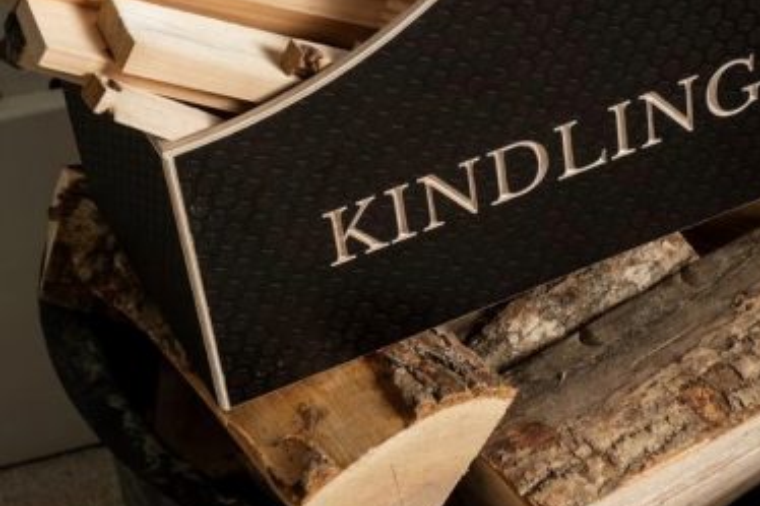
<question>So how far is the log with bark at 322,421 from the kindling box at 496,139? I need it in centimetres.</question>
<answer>Roughly 15.3 cm.</answer>
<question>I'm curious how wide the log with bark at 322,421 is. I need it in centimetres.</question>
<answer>Roughly 10.2 cm.</answer>
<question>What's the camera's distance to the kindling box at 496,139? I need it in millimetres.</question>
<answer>Roughly 1194 mm.</answer>
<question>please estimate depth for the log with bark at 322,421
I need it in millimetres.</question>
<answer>Roughly 1213 mm.</answer>
